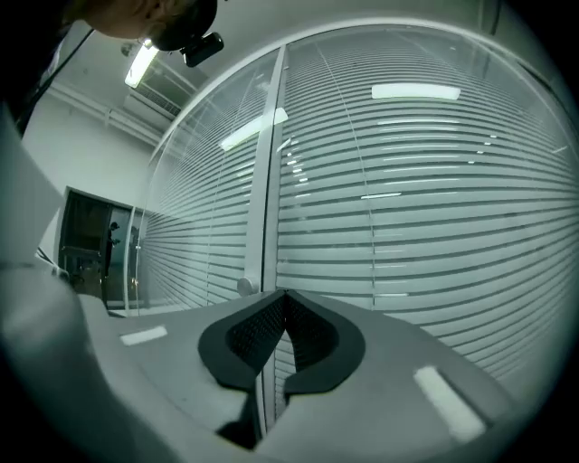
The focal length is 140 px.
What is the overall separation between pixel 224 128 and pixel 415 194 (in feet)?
1.854

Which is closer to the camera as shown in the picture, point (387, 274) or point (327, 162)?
point (387, 274)

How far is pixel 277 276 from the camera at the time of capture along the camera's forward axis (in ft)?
0.699

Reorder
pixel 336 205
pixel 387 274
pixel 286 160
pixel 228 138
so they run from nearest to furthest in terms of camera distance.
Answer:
pixel 387 274
pixel 336 205
pixel 286 160
pixel 228 138

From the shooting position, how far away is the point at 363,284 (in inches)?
6.21

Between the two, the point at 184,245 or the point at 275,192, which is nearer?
the point at 275,192

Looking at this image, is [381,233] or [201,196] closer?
[381,233]

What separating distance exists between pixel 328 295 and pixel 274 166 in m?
0.230

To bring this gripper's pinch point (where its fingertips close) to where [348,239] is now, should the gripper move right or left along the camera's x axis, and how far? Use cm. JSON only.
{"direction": "right", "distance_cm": 8.8}

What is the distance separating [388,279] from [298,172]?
21.7 centimetres

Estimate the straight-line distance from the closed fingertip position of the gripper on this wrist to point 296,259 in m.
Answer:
0.102

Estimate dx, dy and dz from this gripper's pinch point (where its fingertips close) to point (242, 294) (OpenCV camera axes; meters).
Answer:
(-0.061, 0.042, 0.073)

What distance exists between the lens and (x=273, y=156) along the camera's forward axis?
0.235 m

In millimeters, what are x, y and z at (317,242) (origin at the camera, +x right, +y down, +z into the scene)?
(41, 21, 197)

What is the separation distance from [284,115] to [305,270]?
0.338 m

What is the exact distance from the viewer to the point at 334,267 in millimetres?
180

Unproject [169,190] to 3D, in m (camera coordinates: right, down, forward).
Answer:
(-0.592, -0.188, 0.531)

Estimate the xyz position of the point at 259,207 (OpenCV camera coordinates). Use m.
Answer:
(-0.049, -0.034, 0.214)

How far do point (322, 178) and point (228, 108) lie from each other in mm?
565

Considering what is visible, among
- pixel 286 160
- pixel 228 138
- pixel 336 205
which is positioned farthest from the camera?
pixel 228 138

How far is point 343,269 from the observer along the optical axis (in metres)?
0.174

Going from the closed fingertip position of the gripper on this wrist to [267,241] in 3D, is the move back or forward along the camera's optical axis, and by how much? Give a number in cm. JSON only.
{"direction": "forward", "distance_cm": 10.1}

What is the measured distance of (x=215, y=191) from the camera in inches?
13.21

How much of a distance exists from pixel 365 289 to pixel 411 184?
0.511 feet

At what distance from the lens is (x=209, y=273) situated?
0.292 m

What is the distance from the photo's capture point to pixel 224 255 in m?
0.278

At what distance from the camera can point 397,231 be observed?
0.489 ft
